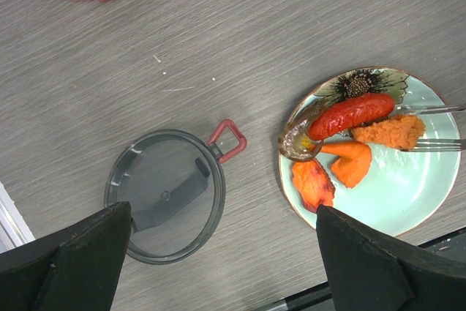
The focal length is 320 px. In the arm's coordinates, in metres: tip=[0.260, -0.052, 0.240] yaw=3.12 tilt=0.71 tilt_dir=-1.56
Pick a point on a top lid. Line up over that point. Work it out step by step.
Top lid: at (167, 175)
Going straight down, the gripper lands at: (230, 160)
Offset right in the picture ≈ -0.076 m
Offset up in the picture ≈ -0.026 m
Picture right, in the arm's axes = (cos(yaw), sin(yaw)) = (cos(3.12), sin(3.12)) = (-1.000, 0.022)
Picture up, in the arm's axes = (-sin(yaw), cos(yaw)) = (-0.022, -1.000)
Move = offset right × picture right + offset up × picture up = -0.076 × (-1.000, 0.022) + (-0.026) × (-0.022, -1.000) = (0.077, 0.024) m
Target = tip + move = (0.260, -0.052) + (0.077, 0.024) = (0.337, -0.028) m
Distance to move = √(0.077² + 0.024²) = 0.081 m
Lined up before moving (within 0.02 m)? 0.081 ≥ 0.02, so no
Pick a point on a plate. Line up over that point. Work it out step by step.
Plate: at (399, 195)
Going straight down, the gripper lands at: (230, 160)
Offset right in the picture ≈ 0.199 m
Offset up in the picture ≈ -0.046 m
Picture right, in the arm's axes = (cos(yaw), sin(yaw)) = (cos(3.12), sin(3.12)) = (-1.000, 0.022)
Picture up, in the arm's axes = (-sin(yaw), cos(yaw)) = (-0.022, -1.000)
Move = offset right × picture right + offset up × picture up = 0.199 × (-1.000, 0.022) + (-0.046) × (-0.022, -1.000) = (-0.198, 0.050) m
Target = tip + move = (0.260, -0.052) + (-0.198, 0.050) = (0.062, -0.002) m
Distance to move = √((-0.198)² + 0.050²) = 0.204 m
Lined up before moving (within 0.02 m)? 0.204 ≥ 0.02, so no
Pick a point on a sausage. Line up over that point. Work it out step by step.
Sausage: at (364, 108)
Going straight down, the gripper lands at: (230, 160)
Offset right in the picture ≈ 0.138 m
Offset up in the picture ≈ 0.053 m
Picture right, in the arm's axes = (cos(yaw), sin(yaw)) = (cos(3.12), sin(3.12)) = (-1.000, 0.022)
Picture up, in the arm's axes = (-sin(yaw), cos(yaw)) = (-0.022, -1.000)
Move = offset right × picture right + offset up × picture up = 0.138 × (-1.000, 0.022) + 0.053 × (-0.022, -1.000) = (-0.139, -0.050) m
Target = tip + move = (0.260, -0.052) + (-0.139, -0.050) = (0.121, -0.102) m
Distance to move = √((-0.139)² + (-0.050)²) = 0.148 m
Lined up before moving (within 0.02 m)? 0.148 ≥ 0.02, so no
